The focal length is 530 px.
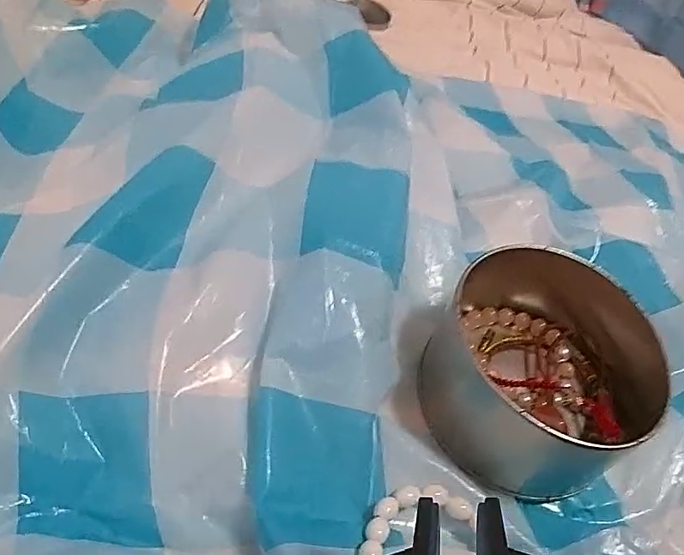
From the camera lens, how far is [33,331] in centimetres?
16.3

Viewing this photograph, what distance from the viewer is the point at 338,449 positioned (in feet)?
0.57

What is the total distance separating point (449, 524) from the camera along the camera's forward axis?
17.3 cm

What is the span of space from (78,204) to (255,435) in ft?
0.47

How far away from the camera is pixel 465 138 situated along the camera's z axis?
0.37 metres

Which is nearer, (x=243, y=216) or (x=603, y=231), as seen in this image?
(x=243, y=216)

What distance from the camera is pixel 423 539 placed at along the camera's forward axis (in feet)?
0.31

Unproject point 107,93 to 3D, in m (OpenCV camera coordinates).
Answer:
(-0.157, -0.125, 0.311)

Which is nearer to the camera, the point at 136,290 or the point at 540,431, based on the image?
the point at 540,431

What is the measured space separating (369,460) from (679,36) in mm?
1079

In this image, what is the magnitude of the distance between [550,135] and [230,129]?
32.3 centimetres

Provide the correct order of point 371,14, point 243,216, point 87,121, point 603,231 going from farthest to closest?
point 371,14
point 603,231
point 87,121
point 243,216

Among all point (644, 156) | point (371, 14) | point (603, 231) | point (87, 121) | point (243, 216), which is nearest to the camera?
point (243, 216)

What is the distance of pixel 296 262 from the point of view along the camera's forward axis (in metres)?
0.21

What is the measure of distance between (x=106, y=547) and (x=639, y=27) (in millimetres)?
1148

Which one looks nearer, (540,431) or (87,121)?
(540,431)

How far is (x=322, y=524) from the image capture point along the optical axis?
0.512ft

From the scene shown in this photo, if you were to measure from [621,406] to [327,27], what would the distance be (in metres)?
0.26

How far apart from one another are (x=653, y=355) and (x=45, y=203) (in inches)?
11.40

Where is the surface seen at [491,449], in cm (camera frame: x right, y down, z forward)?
(5.3, 6.1, 17.6)

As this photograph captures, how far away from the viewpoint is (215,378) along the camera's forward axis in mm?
175

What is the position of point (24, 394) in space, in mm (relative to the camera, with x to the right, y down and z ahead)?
(-111, 33, 156)

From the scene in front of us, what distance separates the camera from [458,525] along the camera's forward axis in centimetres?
17.2
